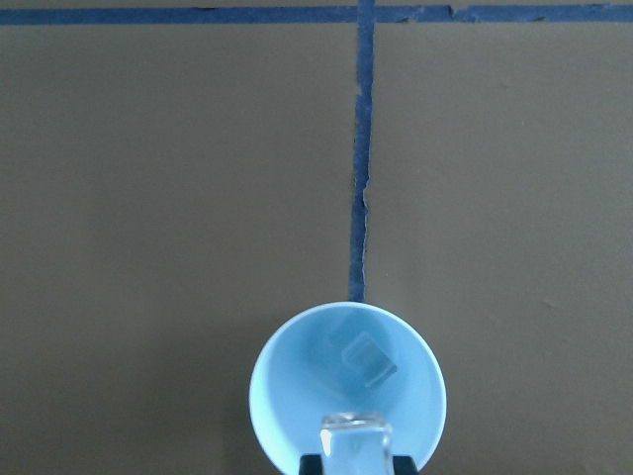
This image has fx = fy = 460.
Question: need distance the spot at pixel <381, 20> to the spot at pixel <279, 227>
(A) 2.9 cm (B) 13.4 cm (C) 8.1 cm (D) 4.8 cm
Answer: B

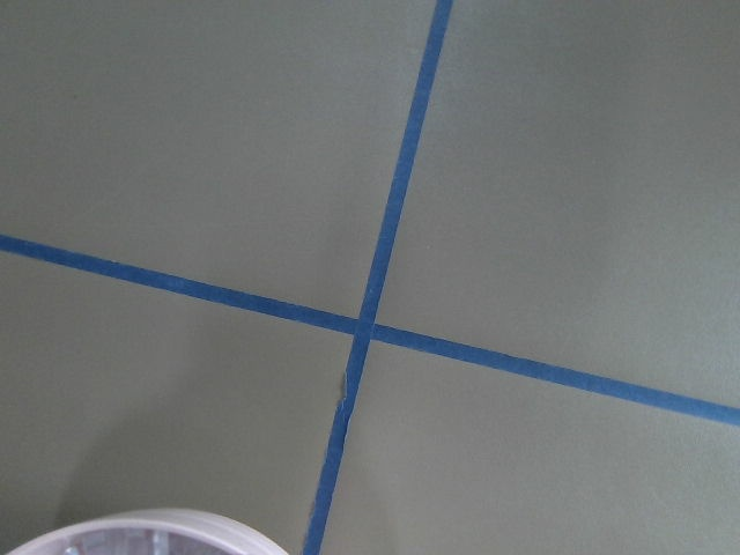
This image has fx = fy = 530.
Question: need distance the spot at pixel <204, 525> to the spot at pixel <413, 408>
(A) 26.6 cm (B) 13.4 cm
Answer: B

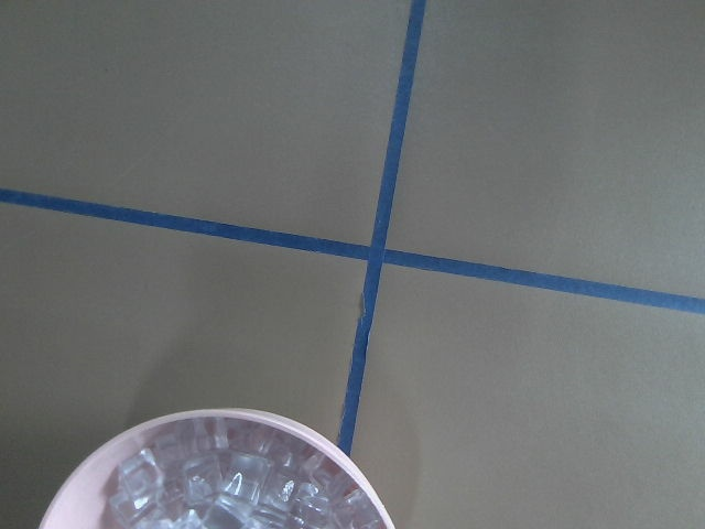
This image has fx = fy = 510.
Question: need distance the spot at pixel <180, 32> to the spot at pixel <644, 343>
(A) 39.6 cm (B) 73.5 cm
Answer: A

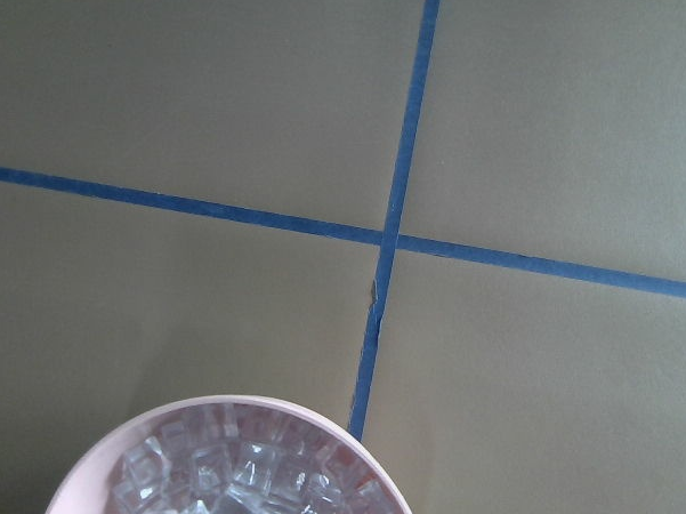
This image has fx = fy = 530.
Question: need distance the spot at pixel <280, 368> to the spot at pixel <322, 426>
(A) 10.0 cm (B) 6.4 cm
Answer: A

